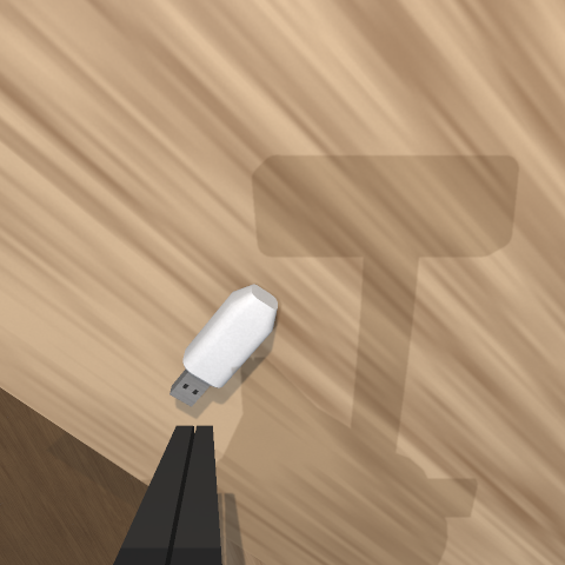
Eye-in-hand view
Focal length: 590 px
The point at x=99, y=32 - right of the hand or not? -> no
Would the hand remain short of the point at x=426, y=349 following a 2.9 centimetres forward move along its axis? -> yes
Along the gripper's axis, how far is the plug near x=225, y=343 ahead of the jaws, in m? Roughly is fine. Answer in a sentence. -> For the fingertips to be even with the plug near x=225, y=343, the arm must advance 0.05 metres.
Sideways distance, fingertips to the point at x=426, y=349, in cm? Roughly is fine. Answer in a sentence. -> Relative to the jaws, the side-to-side position of the point at x=426, y=349 is 6 centimetres right.
